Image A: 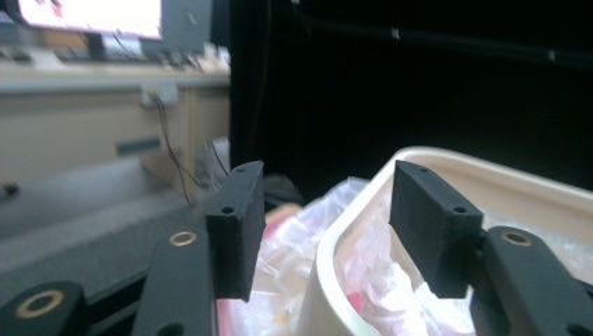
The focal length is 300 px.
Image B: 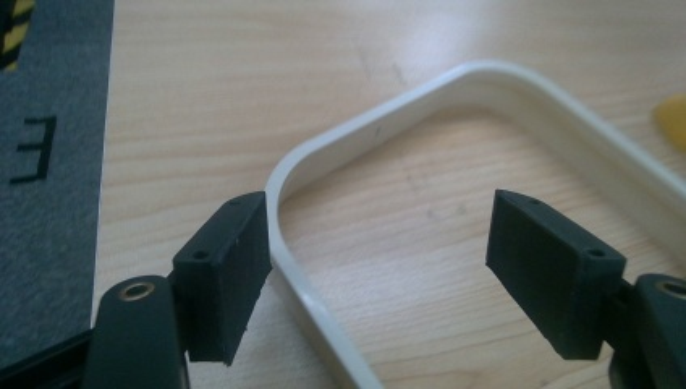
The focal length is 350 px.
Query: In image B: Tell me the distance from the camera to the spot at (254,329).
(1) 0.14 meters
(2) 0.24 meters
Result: 1
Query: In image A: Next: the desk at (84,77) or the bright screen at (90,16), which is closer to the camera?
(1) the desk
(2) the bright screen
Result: 1
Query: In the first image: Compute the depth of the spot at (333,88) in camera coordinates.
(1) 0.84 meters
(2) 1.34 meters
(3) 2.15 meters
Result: 2
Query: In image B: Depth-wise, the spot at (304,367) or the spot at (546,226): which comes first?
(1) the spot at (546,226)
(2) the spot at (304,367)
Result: 1
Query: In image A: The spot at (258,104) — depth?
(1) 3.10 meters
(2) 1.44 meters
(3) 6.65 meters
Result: 2
